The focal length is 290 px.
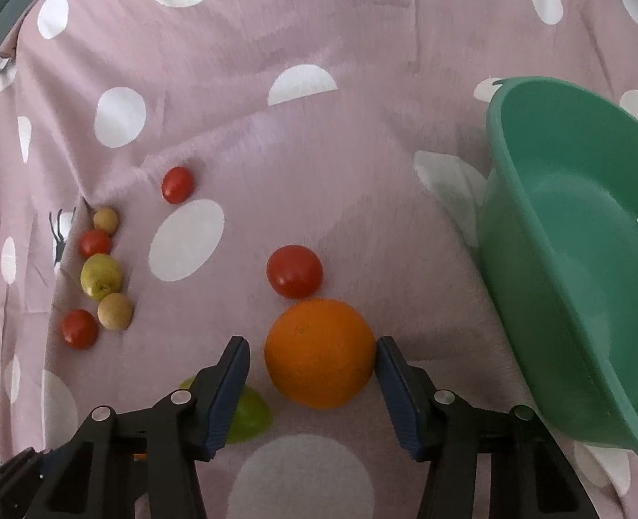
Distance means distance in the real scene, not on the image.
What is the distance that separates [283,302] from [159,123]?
0.232 m

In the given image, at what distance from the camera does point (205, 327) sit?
0.156 metres

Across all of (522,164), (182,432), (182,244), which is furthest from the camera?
(182,244)

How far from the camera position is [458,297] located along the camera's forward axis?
0.106 metres

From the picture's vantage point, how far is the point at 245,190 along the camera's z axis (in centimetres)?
20.2

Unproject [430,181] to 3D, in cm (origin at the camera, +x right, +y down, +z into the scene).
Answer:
(5.6, -4.0, 13.3)

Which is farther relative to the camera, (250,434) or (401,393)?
(250,434)

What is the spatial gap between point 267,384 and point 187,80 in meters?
0.285

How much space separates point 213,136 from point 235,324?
15.1 centimetres

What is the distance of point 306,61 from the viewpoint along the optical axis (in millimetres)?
230

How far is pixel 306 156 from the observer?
0.194 m

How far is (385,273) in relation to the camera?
0.454 ft

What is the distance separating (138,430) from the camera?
0.186 ft

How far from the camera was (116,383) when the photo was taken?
0.478 ft

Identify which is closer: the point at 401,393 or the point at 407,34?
the point at 401,393

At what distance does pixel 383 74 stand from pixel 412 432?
284mm

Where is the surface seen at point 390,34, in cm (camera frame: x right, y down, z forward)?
(6.9, -21.4, 20.3)
